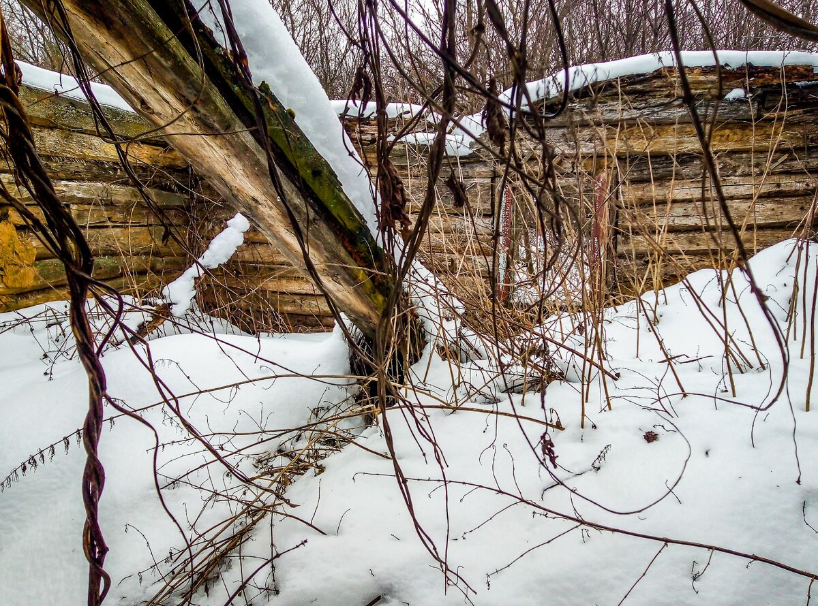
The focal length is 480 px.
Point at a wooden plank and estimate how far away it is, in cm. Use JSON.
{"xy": [695, 242], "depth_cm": 494.8}
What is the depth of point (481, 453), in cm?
267.1
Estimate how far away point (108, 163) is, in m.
4.67
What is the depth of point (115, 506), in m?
2.66
